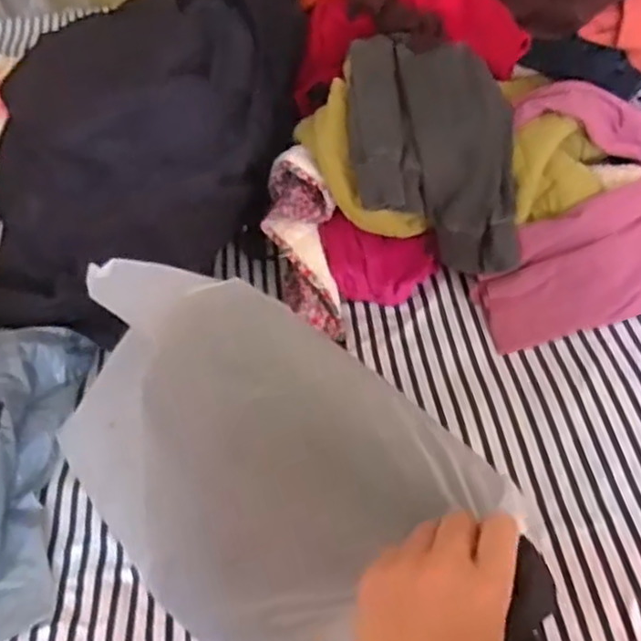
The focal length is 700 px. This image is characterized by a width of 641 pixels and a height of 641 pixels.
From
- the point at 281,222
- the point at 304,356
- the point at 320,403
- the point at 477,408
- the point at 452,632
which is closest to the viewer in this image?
the point at 452,632

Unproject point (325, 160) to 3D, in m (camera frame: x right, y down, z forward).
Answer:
(0.006, -0.201, 0.894)

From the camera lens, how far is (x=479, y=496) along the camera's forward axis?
475mm

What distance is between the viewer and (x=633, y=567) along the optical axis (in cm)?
64.3

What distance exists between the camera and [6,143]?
0.983m

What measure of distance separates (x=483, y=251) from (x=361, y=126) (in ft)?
0.706

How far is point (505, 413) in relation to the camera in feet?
2.593

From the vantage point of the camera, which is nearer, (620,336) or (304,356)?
(304,356)

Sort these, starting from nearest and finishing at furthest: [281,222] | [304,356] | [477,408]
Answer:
[304,356], [477,408], [281,222]

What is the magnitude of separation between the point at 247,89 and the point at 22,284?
1.228ft

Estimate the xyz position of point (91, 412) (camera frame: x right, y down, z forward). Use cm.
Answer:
(-25.8, 10.5, 79.5)

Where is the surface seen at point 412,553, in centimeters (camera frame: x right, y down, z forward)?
(5.4, 13.5, 39.7)

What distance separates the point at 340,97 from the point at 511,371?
404 millimetres

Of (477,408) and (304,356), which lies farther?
(477,408)

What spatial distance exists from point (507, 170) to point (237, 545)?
0.545 m

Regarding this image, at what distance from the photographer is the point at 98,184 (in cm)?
87.9

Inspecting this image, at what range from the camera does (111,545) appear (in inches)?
29.05

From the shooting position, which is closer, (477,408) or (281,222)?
(477,408)

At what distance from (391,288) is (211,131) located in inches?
11.66

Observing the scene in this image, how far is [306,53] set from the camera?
3.452 feet

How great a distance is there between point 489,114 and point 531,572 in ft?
1.846

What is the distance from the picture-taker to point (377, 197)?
33.91 inches

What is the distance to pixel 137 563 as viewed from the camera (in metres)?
0.708
